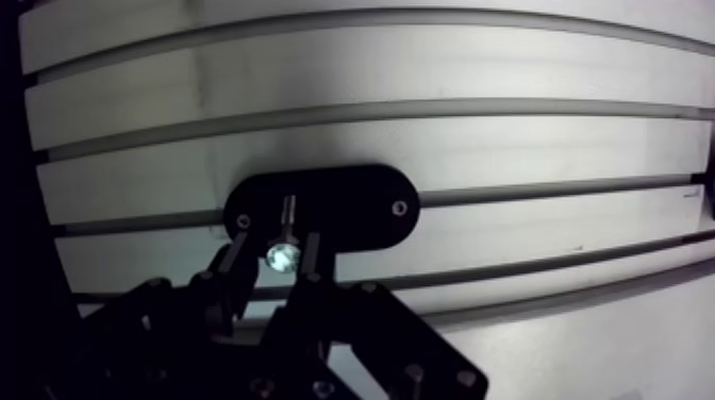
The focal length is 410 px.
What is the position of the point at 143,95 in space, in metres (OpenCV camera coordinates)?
(-0.115, -0.063, 0.195)

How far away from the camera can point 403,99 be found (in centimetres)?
20.4

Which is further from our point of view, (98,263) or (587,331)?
(587,331)

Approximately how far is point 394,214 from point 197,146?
111 millimetres

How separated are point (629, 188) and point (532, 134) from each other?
0.300 feet

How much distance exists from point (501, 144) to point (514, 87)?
3.3 centimetres

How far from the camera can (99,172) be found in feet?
0.679

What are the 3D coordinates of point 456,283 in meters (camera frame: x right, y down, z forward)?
(0.063, 0.044, 0.241)

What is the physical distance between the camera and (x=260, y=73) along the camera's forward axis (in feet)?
0.646

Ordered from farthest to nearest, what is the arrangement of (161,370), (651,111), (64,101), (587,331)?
1. (587,331)
2. (651,111)
3. (64,101)
4. (161,370)

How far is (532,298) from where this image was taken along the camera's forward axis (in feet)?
0.814

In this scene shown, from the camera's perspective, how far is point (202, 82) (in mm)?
196

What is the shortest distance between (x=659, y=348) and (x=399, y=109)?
0.978 ft

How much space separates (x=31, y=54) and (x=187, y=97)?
119mm

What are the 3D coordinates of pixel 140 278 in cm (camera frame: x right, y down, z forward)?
(-13.3, 4.2, 22.8)

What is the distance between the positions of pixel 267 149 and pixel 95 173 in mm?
109

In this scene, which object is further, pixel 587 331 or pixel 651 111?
pixel 587 331

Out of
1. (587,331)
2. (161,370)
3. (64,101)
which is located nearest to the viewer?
(161,370)

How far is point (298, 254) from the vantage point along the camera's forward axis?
0.172 m

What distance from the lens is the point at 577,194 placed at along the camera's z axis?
228 mm

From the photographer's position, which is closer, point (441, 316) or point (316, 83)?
point (316, 83)

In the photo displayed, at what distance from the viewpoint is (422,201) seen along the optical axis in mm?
228

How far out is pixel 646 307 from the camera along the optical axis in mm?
247
